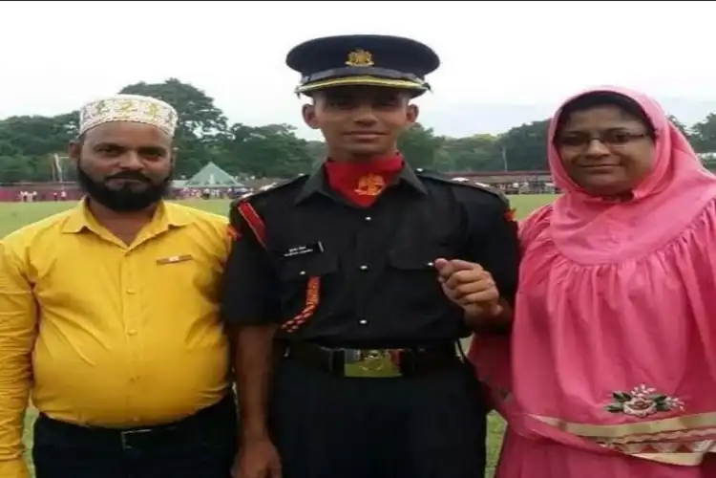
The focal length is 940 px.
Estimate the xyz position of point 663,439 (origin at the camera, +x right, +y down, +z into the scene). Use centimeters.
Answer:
(94, 62, 289)

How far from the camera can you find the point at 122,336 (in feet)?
10.3

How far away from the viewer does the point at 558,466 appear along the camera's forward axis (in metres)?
3.04

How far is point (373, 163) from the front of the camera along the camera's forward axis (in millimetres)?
3260

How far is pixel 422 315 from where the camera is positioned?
3.19 metres

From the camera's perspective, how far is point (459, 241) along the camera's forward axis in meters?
3.28

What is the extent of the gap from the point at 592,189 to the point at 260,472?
1.49 metres

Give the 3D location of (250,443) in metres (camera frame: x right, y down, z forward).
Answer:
(-0.38, 0.72, 3.32)

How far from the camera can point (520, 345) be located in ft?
10.3

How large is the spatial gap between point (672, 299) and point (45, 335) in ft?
6.82

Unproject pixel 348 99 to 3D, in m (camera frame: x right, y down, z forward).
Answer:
(-0.03, -0.47, 3.20)

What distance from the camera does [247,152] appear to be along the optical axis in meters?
59.4

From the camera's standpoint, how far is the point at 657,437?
2.88 meters

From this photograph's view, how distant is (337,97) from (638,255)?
1.12 m

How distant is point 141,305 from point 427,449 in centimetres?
108

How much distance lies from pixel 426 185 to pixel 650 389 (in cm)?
104

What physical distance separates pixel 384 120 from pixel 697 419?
4.54 feet

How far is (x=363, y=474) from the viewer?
10.5 feet
